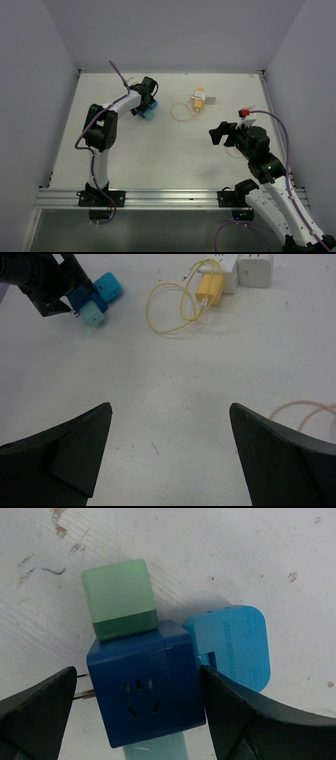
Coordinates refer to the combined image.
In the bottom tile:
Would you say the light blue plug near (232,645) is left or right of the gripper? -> Looks like right.
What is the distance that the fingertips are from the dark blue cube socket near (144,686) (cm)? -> I'd put it at 2.5 centimetres.
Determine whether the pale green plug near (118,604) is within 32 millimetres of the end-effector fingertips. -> nope
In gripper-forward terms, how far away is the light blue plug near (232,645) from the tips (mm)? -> The light blue plug near (232,645) is 14 millimetres ahead.
